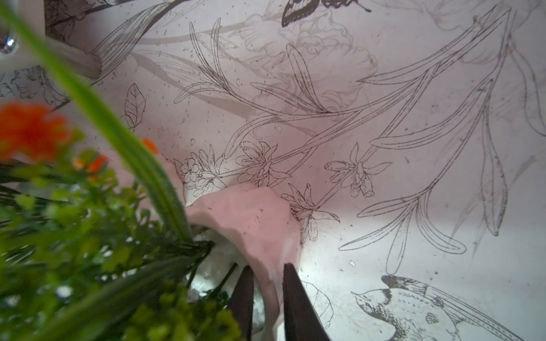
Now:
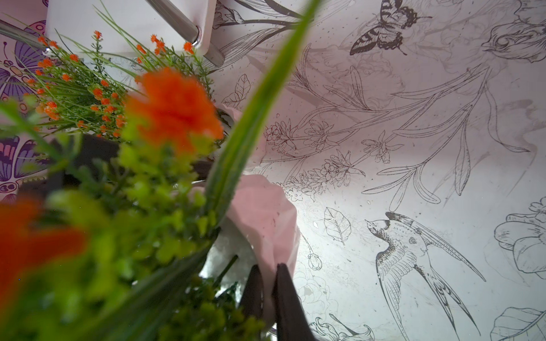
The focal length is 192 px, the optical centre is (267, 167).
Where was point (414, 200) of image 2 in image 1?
[423, 252]
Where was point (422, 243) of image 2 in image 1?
[448, 320]
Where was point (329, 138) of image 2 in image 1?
[274, 167]
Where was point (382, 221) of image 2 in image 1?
[378, 292]
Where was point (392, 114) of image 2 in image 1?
[365, 114]
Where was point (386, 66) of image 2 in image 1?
[342, 36]
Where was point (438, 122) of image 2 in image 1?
[440, 116]
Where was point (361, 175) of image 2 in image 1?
[332, 220]
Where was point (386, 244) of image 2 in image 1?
[391, 327]
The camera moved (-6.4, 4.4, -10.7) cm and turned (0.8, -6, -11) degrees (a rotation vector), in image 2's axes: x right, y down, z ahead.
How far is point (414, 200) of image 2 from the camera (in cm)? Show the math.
In image 1: (423, 252)
Lens distortion: small
Without the rotation = (423, 252) rotated by (-0.8, 6, 11) degrees = (439, 297)
Shift in y = 297 - 200 = 97 px
Pixels from centre = 297 - 167 = 130 px
Depth = (focal length * move down - pixels from centre * move ahead) / shift = (192 * 4.4 - 130 * (-10.7)) / 97 = (844.8 - (-1391)) / 97 = 2235.8 / 97 = 23.0 cm
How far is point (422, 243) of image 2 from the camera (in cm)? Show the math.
In image 1: (448, 320)
Lens distortion: small, but non-square pixels can throw off triangulation
Estimated depth ~ 22.8 cm
